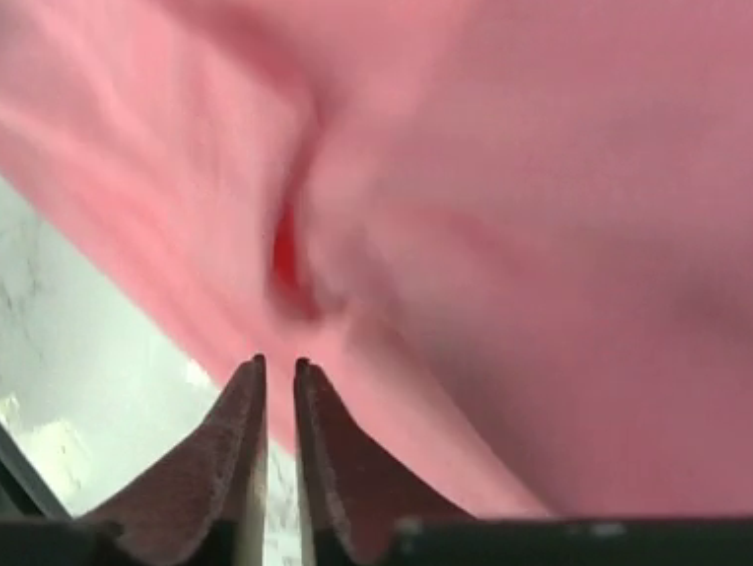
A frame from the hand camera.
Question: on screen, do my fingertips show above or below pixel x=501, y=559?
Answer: Above.

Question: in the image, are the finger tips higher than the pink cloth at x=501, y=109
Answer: No.

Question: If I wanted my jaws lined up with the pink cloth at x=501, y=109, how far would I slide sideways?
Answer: Right 1.4 inches.

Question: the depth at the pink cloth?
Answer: Around 4.7 inches.

